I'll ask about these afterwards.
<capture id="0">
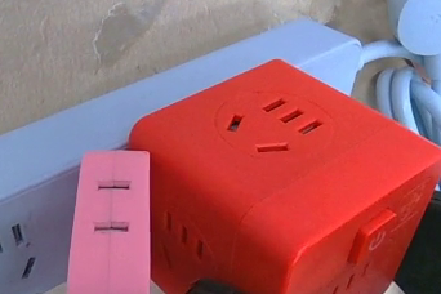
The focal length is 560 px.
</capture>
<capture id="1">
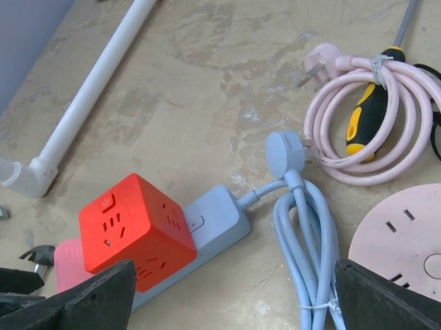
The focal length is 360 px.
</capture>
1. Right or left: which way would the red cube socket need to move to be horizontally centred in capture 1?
right
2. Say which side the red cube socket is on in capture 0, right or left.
right
